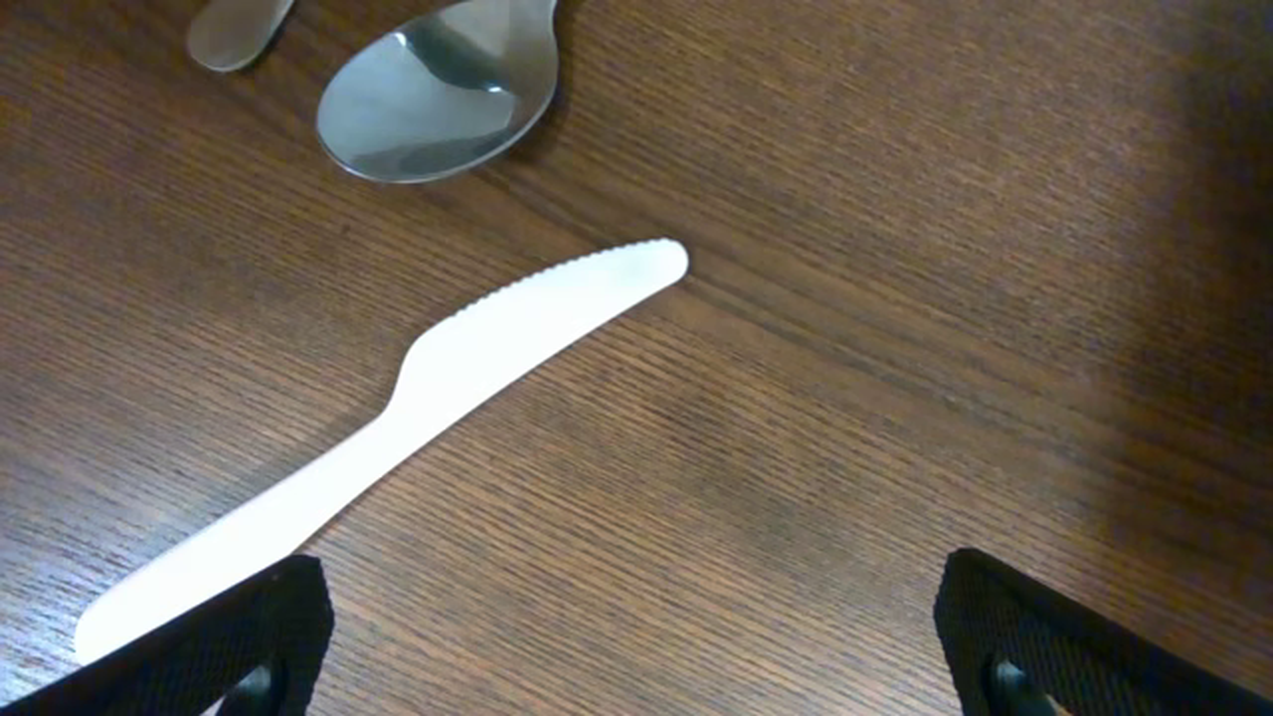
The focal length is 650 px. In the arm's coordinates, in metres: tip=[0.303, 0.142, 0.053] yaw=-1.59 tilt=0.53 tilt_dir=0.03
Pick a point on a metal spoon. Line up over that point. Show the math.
Metal spoon: pixel (440, 96)
Where the gripper would land: (642, 515)
Gap right in the picture ~ -0.048 m
Gap up in the picture ~ 0.098 m
Picture right, in the arm's axes = (cos(yaw), sin(yaw)) = (cos(-1.59), sin(-1.59)) = (-0.019, -1.000)
Picture up, in the arm's axes = (-sin(yaw), cos(yaw)) = (1.000, -0.019)
Move = gap right * picture right + gap up * picture up = -0.048 * (-0.019, -1.000) + 0.098 * (1.000, -0.019) = (0.099, 0.046) m
New position = tip + move = (0.303, 0.142) + (0.099, 0.046) = (0.402, 0.188) m
Distance to move = sqrt(0.099**2 + 0.046**2) = 0.109 m
Lined up already (within 0.02 m)? 0.109 >= 0.02, so no
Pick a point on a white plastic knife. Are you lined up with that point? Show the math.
White plastic knife: pixel (506, 335)
Where the gripper would land: (642, 515)
Gap right in the picture ~ -0.034 m
Gap up in the picture ~ 0.044 m
Picture right, in the arm's axes = (cos(yaw), sin(yaw)) = (cos(-1.59), sin(-1.59)) = (-0.019, -1.000)
Picture up, in the arm's axes = (-sin(yaw), cos(yaw)) = (1.000, -0.019)
Move = gap right * picture right + gap up * picture up = -0.034 * (-0.019, -1.000) + 0.044 * (1.000, -0.019) = (0.045, 0.033) m
New position = tip + move = (0.303, 0.142) + (0.045, 0.033) = (0.348, 0.175) m
Distance to move = sqrt(0.045**2 + 0.033**2) = 0.056 m
Lined up (within 0.02 m)? 0.056 >= 0.02, so no
